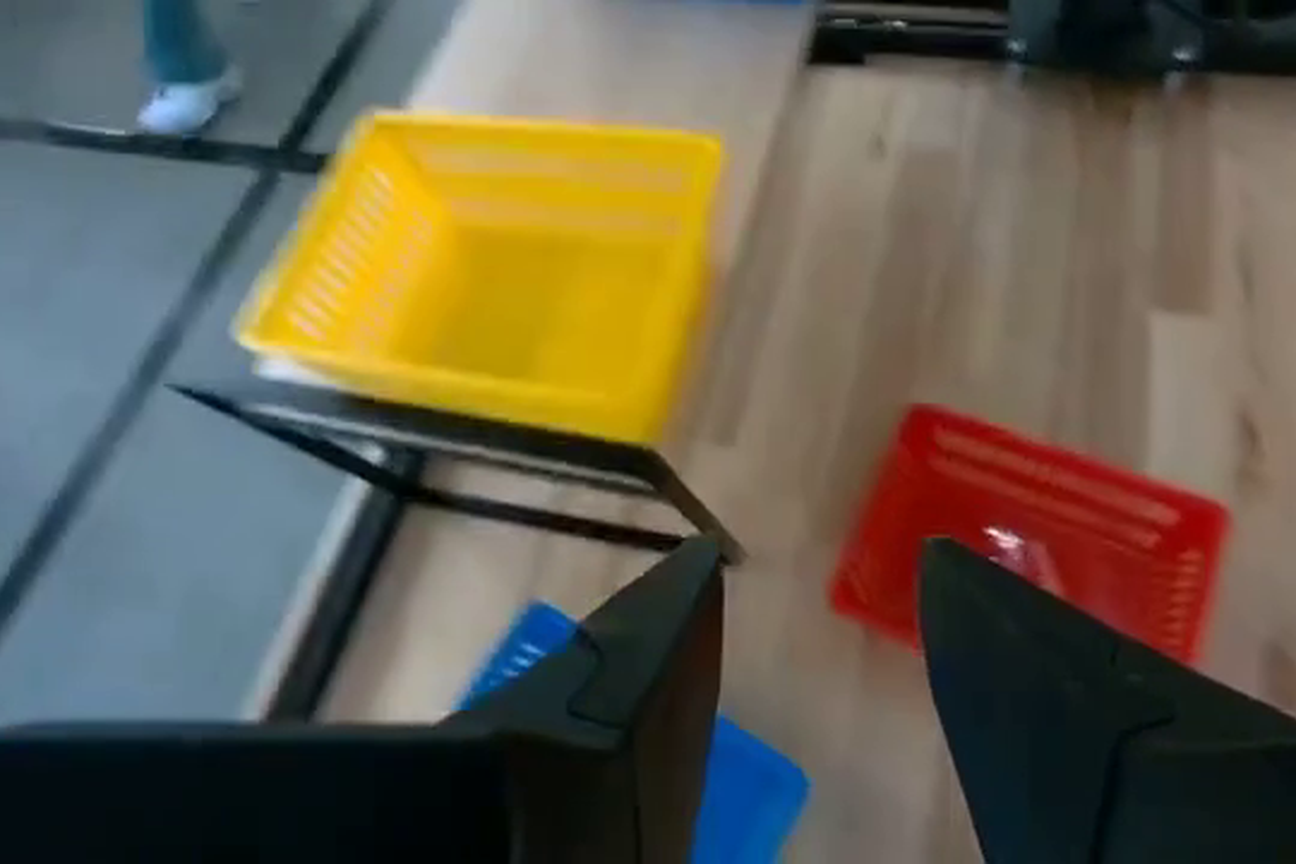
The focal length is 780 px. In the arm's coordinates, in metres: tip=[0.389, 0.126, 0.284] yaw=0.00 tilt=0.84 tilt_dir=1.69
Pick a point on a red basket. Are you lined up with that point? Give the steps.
Red basket: at (1107, 536)
Spot straight below the gripper: (871, 765)
Error right in the image ≈ 0.129 m
Error up in the image ≈ 0.108 m
Image right, in the arm's axes = (cos(yaw), sin(yaw)) = (cos(0.00), sin(0.00)) = (1.000, 0.000)
Image up, in the arm's axes = (-sin(yaw), cos(yaw)) = (0.000, 1.000)
Move = error right · image right + error up · image up = 0.129 · (1.000, 0.000) + 0.108 · (0.000, 1.000) = (0.129, 0.108) m
Goal = tip + move = (0.389, 0.126) + (0.129, 0.108) = (0.518, 0.234) m
Distance to move = √(0.129² + 0.108²) = 0.168 m
Lined up (within 0.02 m)? 0.168 ≥ 0.02, so no
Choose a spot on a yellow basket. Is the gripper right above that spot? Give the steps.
Yellow basket: at (483, 286)
Spot straight below the gripper: (871, 765)
Error right in the image ≈ -0.152 m
Error up in the image ≈ 0.179 m
Image right, in the arm's axes = (cos(yaw), sin(yaw)) = (cos(0.00), sin(0.00)) = (1.000, 0.000)
Image up, in the arm's axes = (-sin(yaw), cos(yaw)) = (0.000, 1.000)
Move = error right · image right + error up · image up = -0.152 · (1.000, 0.000) + 0.179 · (0.000, 1.000) = (-0.152, 0.179) m
Goal = tip + move = (0.389, 0.126) + (-0.152, 0.179) = (0.237, 0.305) m
Distance to move = √((-0.152)² + 0.179²) = 0.235 m
Lined up (within 0.02 m)? 0.235 ≥ 0.02, so no
